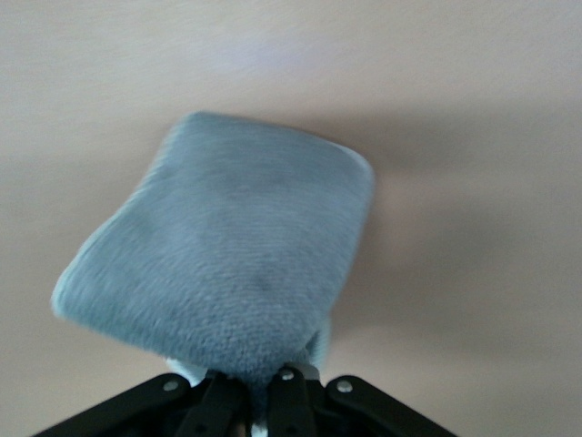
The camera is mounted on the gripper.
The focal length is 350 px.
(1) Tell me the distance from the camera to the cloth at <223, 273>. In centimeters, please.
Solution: 12.4 cm.
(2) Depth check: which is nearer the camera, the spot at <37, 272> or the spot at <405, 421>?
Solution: The spot at <405, 421>.
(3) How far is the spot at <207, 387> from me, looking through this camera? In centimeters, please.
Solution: 11.2 cm.
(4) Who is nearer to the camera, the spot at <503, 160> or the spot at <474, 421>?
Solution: The spot at <503, 160>.
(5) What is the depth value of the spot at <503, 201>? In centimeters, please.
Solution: 18.0 cm.
